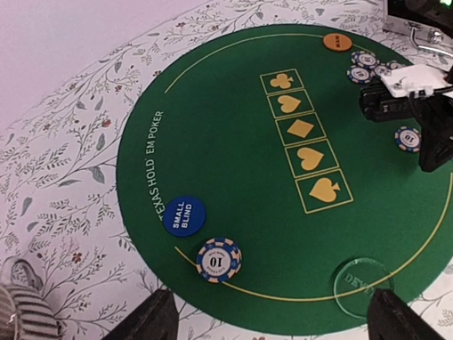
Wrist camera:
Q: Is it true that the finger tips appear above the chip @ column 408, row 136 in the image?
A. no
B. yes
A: A. no
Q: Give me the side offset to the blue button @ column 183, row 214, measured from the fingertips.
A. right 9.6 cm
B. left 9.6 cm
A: B. left 9.6 cm
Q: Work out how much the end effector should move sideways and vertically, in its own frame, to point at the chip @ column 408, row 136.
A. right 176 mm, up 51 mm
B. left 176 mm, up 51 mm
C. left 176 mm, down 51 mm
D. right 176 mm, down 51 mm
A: D. right 176 mm, down 51 mm
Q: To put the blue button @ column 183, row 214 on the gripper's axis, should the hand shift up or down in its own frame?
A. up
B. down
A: B. down
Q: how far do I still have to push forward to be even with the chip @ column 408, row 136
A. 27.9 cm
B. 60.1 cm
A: A. 27.9 cm
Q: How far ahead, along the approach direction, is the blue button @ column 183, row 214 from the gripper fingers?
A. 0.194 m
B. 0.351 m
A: A. 0.194 m
